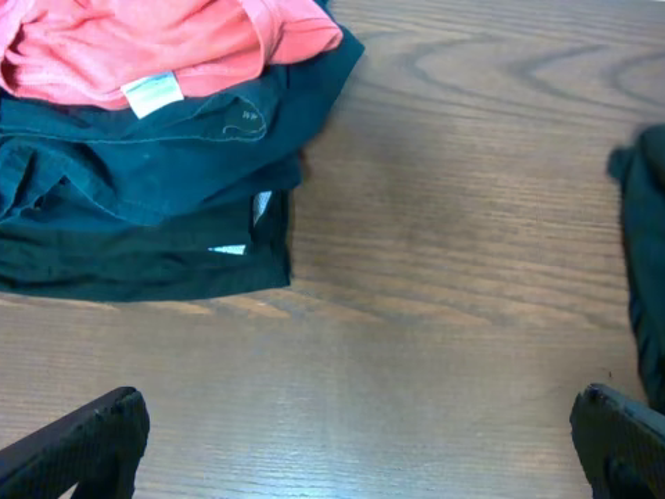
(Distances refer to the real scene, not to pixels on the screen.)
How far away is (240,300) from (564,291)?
267mm

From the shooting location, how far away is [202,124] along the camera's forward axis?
11.54 inches

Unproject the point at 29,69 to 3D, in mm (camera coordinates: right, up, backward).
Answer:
(-191, 113, -295)

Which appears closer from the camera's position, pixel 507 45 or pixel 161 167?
pixel 161 167

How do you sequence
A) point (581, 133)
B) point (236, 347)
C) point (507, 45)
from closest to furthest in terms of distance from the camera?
1. point (236, 347)
2. point (581, 133)
3. point (507, 45)

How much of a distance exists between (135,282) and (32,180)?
0.340 ft

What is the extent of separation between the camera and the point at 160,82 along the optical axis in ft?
0.961

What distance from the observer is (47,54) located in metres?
0.295

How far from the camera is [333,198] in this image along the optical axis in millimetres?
392

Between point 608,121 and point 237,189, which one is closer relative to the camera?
point 237,189

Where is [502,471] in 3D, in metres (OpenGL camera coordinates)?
(0.126, -0.165, -0.324)

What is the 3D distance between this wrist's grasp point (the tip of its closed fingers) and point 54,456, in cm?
5.4

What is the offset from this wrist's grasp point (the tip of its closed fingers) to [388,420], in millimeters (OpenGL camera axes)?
(37, -95, -242)

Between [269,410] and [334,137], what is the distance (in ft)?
0.781

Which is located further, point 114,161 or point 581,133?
point 581,133

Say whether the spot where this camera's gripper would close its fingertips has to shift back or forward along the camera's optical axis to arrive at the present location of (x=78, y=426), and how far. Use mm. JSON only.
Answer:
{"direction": "back", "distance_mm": 19}

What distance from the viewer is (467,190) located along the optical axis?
0.392m

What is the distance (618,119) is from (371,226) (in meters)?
0.262

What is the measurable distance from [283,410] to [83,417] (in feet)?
0.914

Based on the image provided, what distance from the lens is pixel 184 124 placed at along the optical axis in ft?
0.962

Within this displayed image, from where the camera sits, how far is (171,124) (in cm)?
29.3

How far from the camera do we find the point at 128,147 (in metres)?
0.297

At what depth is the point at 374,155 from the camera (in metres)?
0.404

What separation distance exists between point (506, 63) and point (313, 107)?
222 mm

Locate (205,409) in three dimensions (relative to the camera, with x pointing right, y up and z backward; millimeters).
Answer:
(-94, -120, -343)

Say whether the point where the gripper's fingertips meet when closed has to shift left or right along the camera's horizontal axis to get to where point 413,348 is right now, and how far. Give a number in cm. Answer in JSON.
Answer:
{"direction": "right", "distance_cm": 5.9}

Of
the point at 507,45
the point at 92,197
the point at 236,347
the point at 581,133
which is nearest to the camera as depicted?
the point at 92,197
